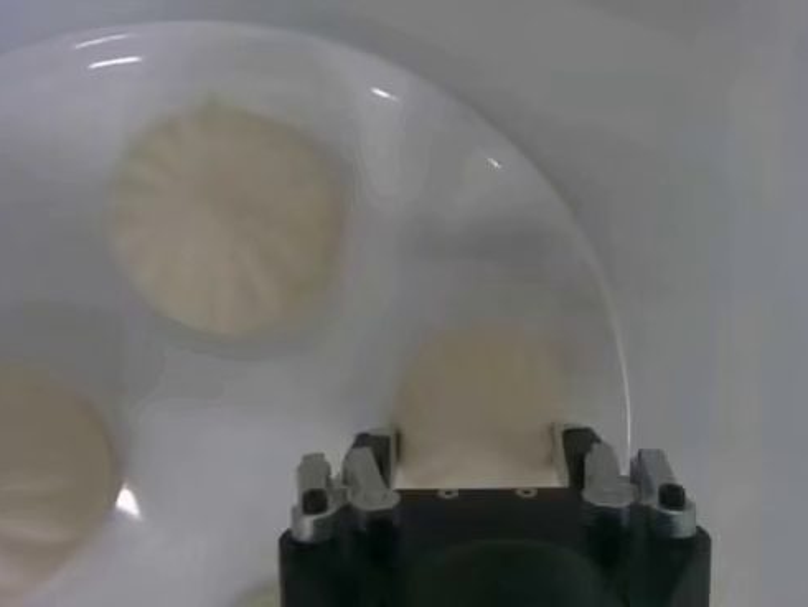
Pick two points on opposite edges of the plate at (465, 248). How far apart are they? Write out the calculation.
True size ≈ 20.9 cm
Edges: (30, 363), (534, 168)
Size in pixels = √((534 - 30)² + (363 - 168)²) = 540 px
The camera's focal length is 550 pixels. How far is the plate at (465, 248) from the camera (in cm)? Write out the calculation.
Distance from the camera = focal length · true size / size in pixels = 550 · 20.9 / 540 = 21.3 cm
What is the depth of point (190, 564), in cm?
20.8
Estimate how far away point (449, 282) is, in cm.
23.3
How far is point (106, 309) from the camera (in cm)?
20.0
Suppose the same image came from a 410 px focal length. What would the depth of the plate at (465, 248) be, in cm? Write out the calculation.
Distance from the camera = focal length · true size / size in pixels = 410 · 20.9 / 540 = 15.9 cm
